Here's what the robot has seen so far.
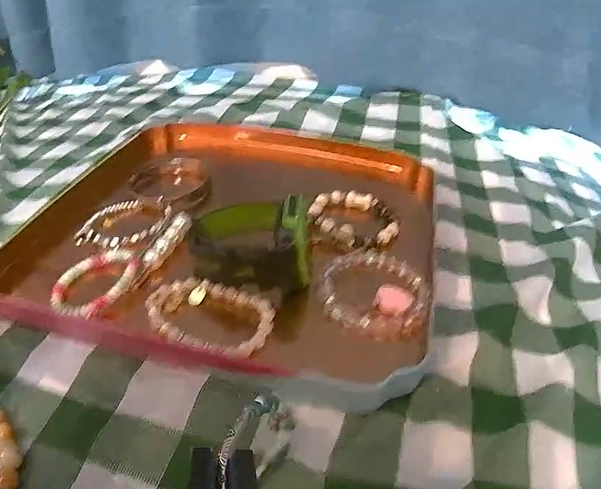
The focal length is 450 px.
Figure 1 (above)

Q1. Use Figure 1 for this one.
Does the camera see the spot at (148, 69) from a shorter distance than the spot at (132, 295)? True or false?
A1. False

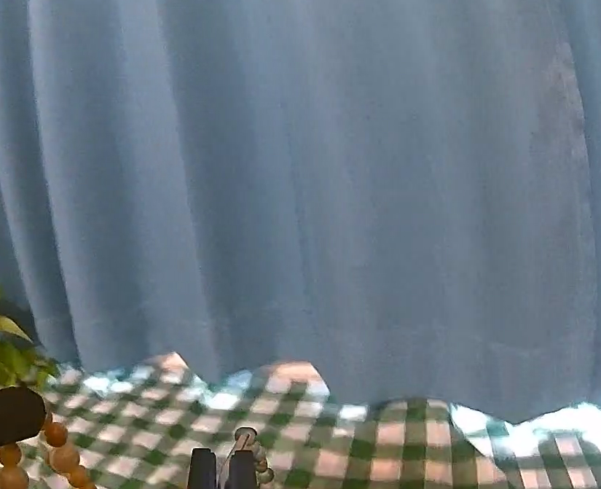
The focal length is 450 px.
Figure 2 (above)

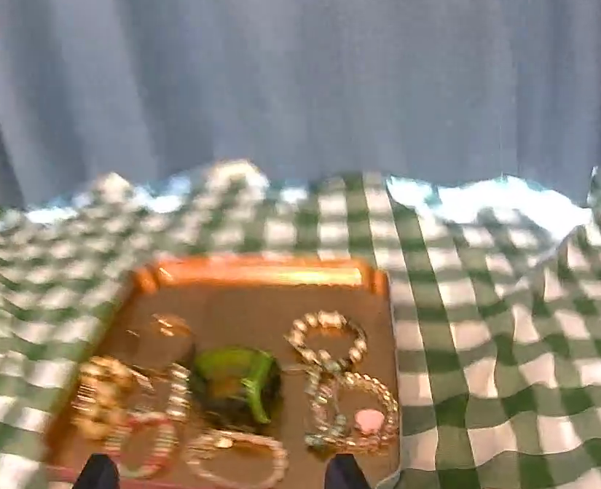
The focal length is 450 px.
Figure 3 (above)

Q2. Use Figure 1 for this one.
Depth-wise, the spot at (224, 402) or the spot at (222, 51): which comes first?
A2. spot at (224, 402)

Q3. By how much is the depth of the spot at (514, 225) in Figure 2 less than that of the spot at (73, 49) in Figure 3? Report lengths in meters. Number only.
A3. 0.139

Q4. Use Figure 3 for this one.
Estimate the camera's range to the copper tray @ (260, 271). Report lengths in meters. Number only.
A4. 0.438

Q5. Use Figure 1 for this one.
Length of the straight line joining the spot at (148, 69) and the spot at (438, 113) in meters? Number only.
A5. 0.442

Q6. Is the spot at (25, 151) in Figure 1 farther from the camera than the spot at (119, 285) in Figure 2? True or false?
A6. False

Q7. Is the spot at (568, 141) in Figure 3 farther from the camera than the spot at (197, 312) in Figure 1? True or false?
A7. True

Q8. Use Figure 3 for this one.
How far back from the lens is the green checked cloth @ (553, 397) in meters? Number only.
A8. 0.283

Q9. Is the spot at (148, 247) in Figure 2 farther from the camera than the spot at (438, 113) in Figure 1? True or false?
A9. True

